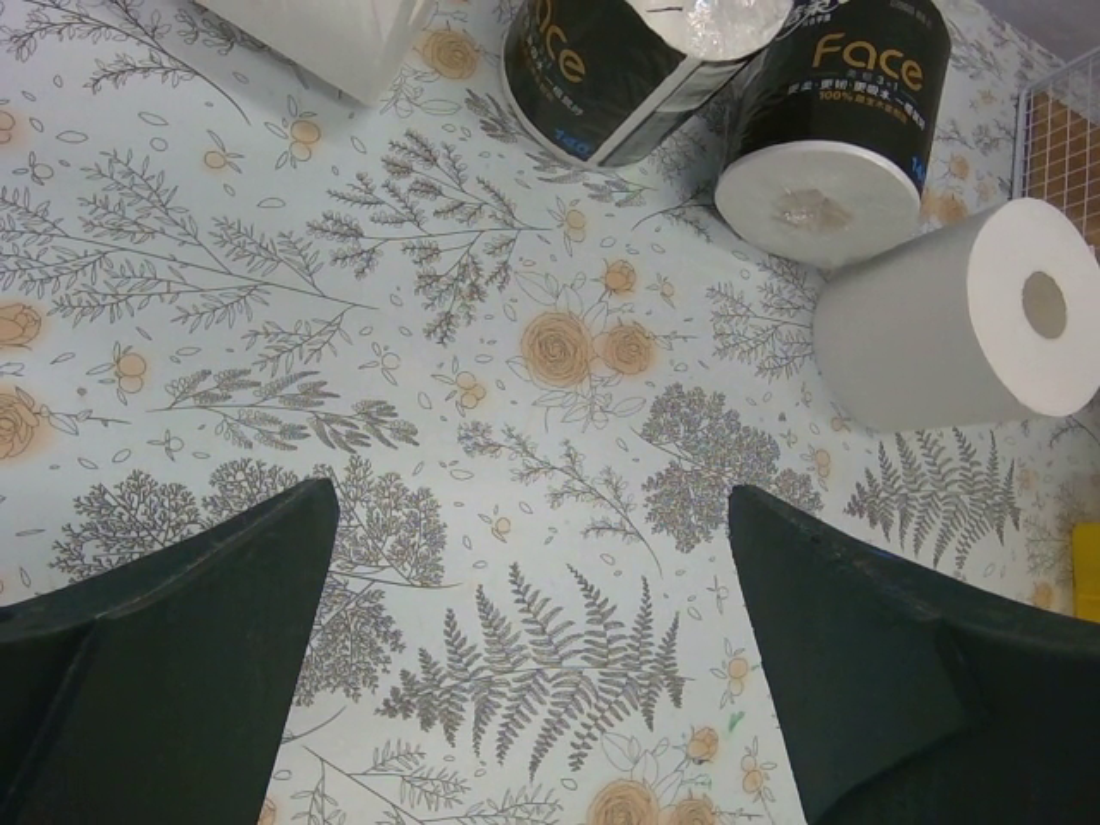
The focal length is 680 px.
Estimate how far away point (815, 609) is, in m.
0.105
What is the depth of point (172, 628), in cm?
8.4
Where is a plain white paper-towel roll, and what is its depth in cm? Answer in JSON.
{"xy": [968, 325], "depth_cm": 31.5}
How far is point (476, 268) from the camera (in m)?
0.334
